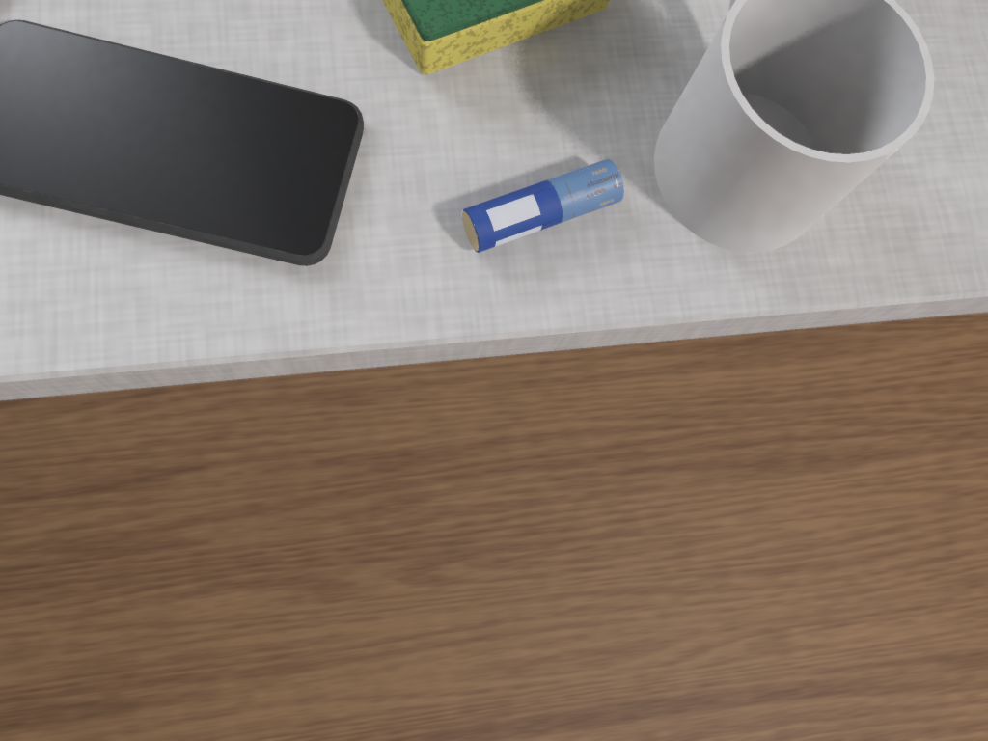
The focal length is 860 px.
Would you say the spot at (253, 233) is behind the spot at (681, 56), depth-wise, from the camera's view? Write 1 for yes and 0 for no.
0
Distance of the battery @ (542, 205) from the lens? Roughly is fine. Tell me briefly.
Roughly 342 millimeters.
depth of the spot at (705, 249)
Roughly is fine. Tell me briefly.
Estimated at 365 millimeters.
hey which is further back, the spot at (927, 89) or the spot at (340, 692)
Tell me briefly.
The spot at (340, 692) is further away.
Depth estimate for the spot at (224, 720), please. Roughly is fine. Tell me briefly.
I'd estimate 1130 millimeters.
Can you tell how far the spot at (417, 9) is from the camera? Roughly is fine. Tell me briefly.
Somewhere near 345 millimeters.
